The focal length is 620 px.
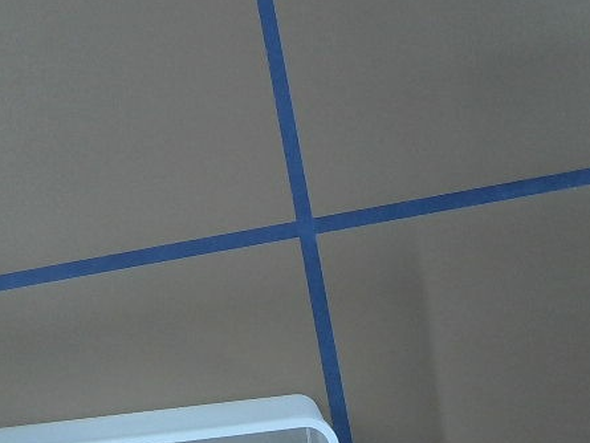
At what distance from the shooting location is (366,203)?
1.243 feet

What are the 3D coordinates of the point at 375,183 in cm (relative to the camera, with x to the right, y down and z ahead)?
(4.9, -2.3, 38.0)

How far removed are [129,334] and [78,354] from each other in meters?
0.034

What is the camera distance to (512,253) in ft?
1.227

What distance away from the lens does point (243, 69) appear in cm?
38.8

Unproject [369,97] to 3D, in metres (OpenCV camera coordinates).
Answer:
(0.045, -0.075, 0.384)

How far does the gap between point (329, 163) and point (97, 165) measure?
0.145m

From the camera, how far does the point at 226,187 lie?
38.2cm

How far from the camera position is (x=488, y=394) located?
36.8 centimetres

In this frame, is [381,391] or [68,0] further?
[68,0]

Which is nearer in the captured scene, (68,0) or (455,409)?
(455,409)

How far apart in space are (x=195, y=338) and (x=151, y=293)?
3.9 cm

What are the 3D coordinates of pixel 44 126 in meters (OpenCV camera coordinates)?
(-0.158, -0.060, 0.388)

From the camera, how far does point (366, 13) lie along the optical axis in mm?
388

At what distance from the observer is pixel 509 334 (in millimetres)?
370

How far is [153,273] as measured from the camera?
0.379 meters

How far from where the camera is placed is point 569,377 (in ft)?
1.205

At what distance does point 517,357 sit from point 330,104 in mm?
190

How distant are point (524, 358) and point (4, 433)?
0.310 meters

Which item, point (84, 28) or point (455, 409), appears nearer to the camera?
point (455, 409)

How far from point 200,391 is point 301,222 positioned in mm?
122
